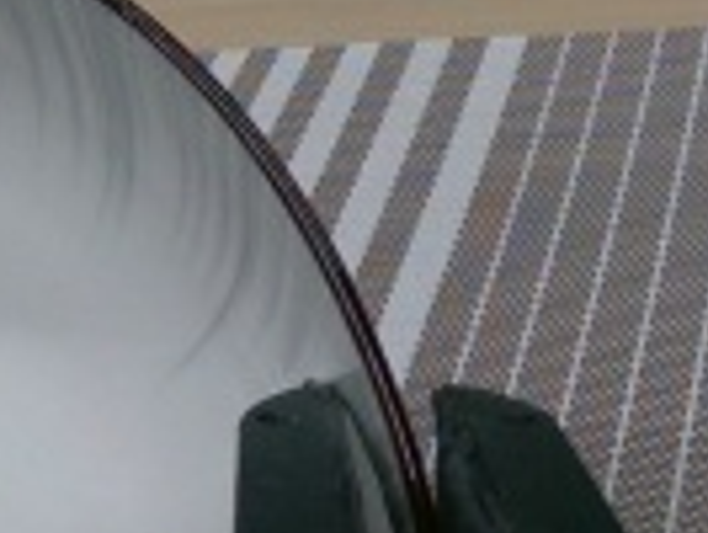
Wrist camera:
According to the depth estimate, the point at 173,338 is 12.7 centimetres from the camera.
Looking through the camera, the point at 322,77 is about 36.3 centimetres away.
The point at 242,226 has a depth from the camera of 11.3 centimetres.
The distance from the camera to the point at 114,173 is 12.9 centimetres.
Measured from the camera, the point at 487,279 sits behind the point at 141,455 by 15.4 centimetres.
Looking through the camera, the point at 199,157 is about 11.5 centimetres away.
